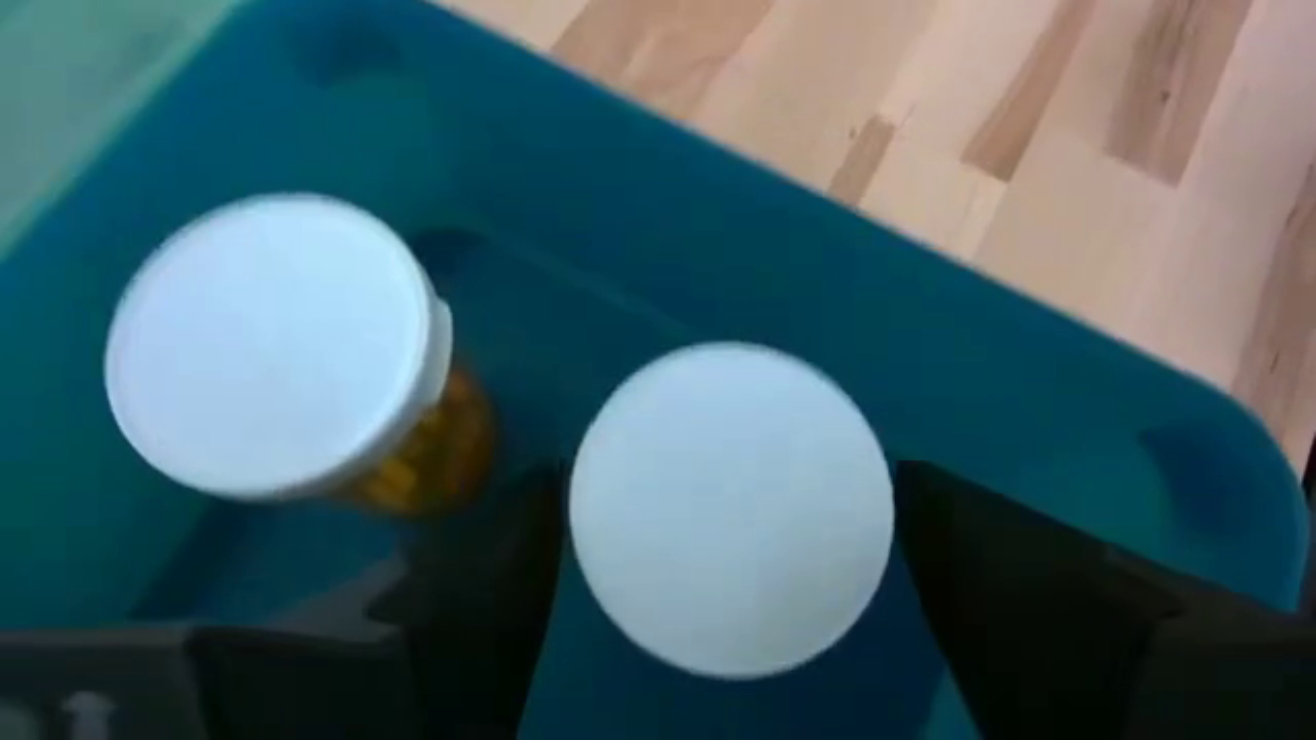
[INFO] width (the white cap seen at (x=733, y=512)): 2 inches
